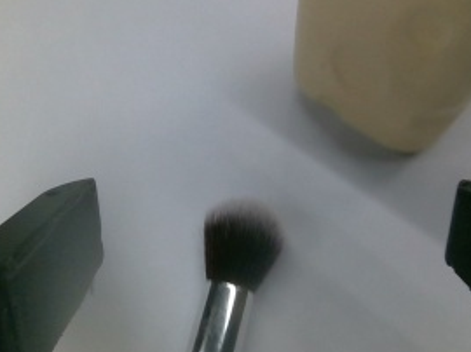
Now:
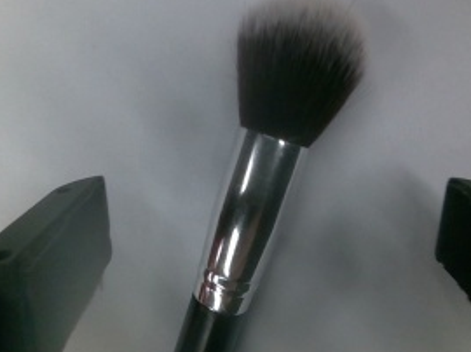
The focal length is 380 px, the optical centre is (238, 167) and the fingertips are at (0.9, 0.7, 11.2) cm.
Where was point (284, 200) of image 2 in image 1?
[241, 328]
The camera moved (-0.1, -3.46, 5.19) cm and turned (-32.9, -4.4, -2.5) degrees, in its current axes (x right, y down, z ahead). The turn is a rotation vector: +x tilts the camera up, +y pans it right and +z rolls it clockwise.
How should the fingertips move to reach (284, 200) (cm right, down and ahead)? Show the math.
Match in image 1: (241, 328)
Lens distortion: small
Corrected for the turn = (241, 328) rotated by (32.9, 4.4, 2.5) degrees = (268, 101)
Shift in y = 101 - 200 = -99 px
Pixels from centre = 101 - 167 = -66 px
Depth = (focal length · move down - pixels from centre · move ahead) / shift = (380 · (-3.46) - (-66) · 5.19) / (-99) = (-1314.8 - (-342.54)) / (-99) = -972.26 / (-99) = 9.8 cm
Right of the camera = (x - centre x) · depth / focal length = (284 - 238) · 9.8 / 380 = 1.2 cm
Down from the camera = (y - centre y) · depth / focal length = (200 - 167) · 9.8 / 380 = 0.9 cm
From the fingertips = (right, down, depth) - fingertips = (1.2, 0.9, 9.8) - (0.9, 0.7, 11.2) = (0.3, 0.2, -1.4) cm
Between the fingers? yes
